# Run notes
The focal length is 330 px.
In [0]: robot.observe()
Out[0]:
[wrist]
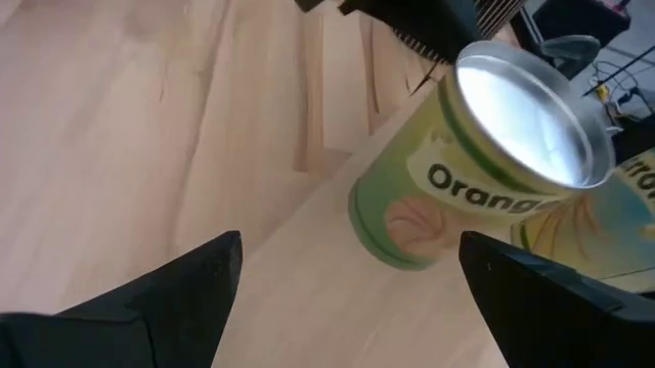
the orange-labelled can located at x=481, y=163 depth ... 11.4 cm.
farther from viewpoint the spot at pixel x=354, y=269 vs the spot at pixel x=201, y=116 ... The spot at pixel x=201, y=116.
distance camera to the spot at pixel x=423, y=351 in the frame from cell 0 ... 16.3 cm.
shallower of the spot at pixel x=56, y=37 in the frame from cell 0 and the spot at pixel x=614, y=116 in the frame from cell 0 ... The spot at pixel x=56, y=37 in the frame from cell 0.
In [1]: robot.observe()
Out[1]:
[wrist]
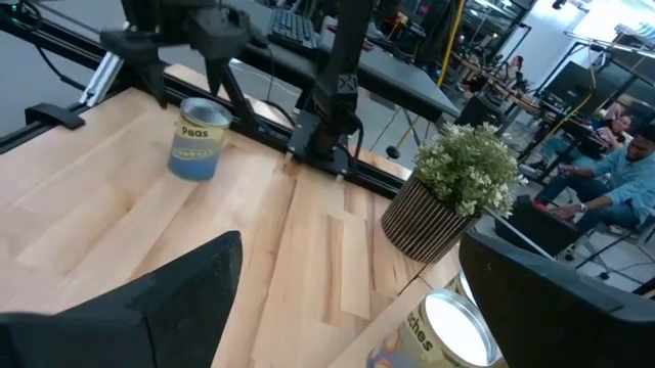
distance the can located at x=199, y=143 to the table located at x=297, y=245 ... 19.1 cm.
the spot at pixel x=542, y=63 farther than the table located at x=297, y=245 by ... 384.2 cm.
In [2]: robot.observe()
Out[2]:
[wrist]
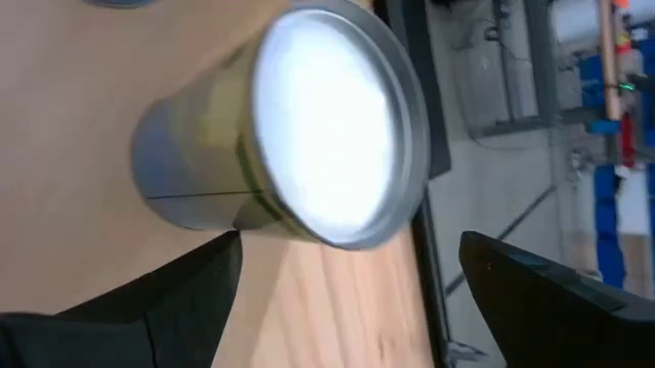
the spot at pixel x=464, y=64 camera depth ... 226.0 cm.
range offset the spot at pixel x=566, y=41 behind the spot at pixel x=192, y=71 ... 299.3 cm.
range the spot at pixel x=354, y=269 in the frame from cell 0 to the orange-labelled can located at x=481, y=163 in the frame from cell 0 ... 8.7 cm.
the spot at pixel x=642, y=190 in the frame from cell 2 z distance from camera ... 287.1 cm.
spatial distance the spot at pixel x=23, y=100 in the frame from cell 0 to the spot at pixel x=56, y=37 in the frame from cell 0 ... 6.0 cm.
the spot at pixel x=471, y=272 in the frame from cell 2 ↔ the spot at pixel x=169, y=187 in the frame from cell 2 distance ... 11.6 cm.
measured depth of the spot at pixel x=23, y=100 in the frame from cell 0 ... 20.4 cm.
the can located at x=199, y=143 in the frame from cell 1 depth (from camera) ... 43.7 cm.
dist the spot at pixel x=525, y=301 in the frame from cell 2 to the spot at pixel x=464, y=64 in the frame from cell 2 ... 251.4 cm.
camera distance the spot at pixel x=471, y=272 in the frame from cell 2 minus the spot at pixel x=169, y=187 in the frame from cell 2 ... -3.4 cm.
